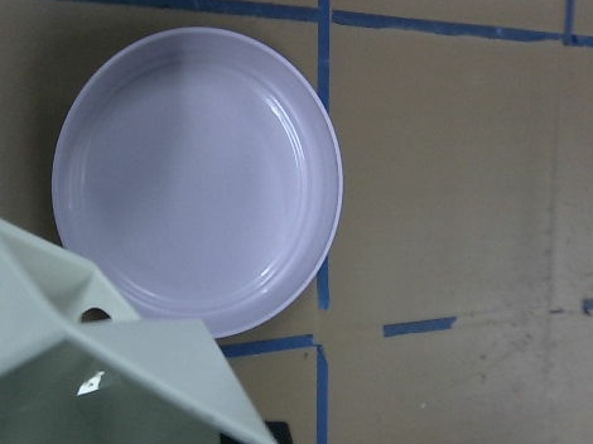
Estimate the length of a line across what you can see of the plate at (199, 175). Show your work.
Physical span ≈ 19.8 cm
Edges: (91, 78), (313, 275)
Span in pixels = √((313 - 91)² + (275 - 78)²) = 297 px
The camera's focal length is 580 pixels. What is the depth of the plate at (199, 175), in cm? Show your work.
Depth = focal length · physical span / span in pixels = 580 · 19.8 / 297 = 38.7 cm
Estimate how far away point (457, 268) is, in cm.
49.1
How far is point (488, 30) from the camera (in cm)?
47.5
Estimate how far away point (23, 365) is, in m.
0.155
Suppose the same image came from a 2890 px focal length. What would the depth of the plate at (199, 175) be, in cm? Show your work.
Depth = focal length · physical span / span in pixels = 2890 · 19.8 / 297 = 192.7 cm
